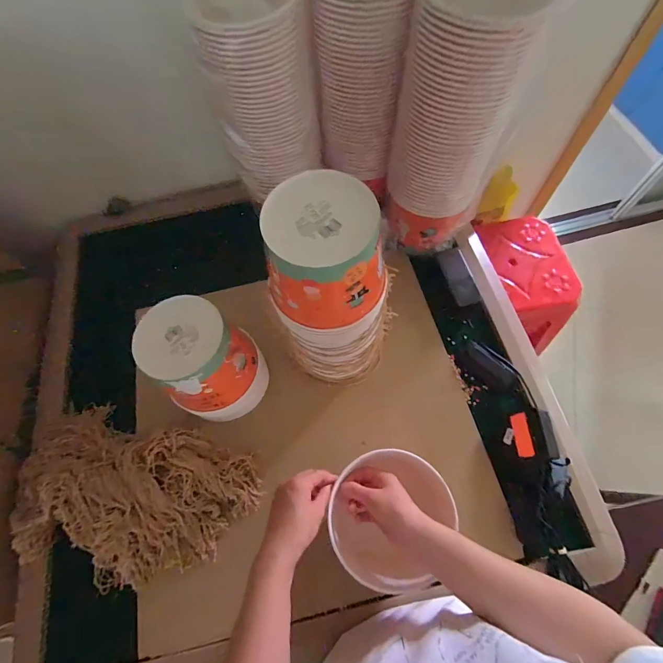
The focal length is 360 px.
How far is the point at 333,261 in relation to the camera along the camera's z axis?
366mm

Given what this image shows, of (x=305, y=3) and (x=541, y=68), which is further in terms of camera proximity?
(x=541, y=68)

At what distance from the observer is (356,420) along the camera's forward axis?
0.65 meters

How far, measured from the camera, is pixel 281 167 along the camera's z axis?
59.1 centimetres

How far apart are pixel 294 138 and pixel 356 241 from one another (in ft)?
0.96

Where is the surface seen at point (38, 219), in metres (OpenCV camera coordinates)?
(-0.571, -0.219, 0.697)

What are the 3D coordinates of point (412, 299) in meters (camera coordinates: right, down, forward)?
(0.166, -0.065, 0.728)

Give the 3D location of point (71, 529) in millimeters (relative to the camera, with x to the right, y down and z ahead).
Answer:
(-400, 305, 549)

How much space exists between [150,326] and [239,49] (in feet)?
1.27

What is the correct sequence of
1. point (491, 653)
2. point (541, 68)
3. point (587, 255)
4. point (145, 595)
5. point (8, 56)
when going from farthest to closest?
point (587, 255)
point (541, 68)
point (8, 56)
point (145, 595)
point (491, 653)

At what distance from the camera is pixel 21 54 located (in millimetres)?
607

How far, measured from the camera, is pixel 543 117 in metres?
1.03

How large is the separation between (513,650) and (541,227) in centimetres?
96.9

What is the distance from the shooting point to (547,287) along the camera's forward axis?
36.76 inches

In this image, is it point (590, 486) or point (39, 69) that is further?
point (39, 69)

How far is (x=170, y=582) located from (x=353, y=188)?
635 millimetres

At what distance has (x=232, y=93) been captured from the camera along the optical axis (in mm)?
504

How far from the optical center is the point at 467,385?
2.174 ft

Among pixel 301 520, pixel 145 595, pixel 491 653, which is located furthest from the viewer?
pixel 145 595

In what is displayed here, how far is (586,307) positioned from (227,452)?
1658mm

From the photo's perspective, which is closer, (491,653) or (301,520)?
(491,653)

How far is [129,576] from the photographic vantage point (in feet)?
1.80

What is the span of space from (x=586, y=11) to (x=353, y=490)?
1198mm
